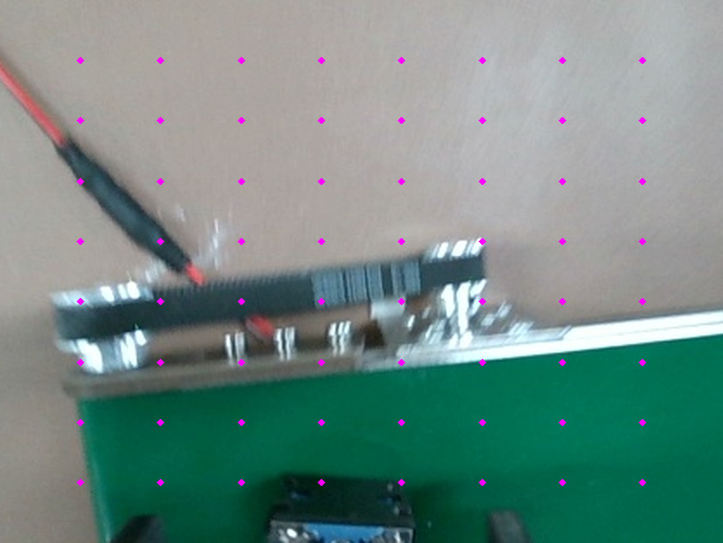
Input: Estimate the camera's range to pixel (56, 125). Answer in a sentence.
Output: Along the camera's viewing axis, pixel (56, 125) is 23.3 cm out.
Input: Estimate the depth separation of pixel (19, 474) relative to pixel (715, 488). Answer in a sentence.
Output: In this image, pixel (19, 474) is behind pixel (715, 488) by roughly 6.4 cm.
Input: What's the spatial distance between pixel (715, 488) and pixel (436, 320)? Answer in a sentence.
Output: The vector from pixel (715, 488) to pixel (436, 320) has a length of 9.0 cm.
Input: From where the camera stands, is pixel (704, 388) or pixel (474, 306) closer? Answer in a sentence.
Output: Between pixel (474, 306) and pixel (704, 388), the nearer to the camera turns out to be pixel (704, 388).
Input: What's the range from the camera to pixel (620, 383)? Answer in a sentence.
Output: Measured from the camera, pixel (620, 383) is 17.8 cm away.
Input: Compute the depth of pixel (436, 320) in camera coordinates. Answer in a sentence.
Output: The range from the camera to pixel (436, 320) is 20.4 cm.
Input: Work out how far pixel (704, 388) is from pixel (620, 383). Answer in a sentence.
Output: The distance from pixel (704, 388) to pixel (620, 383) is 2.4 cm.
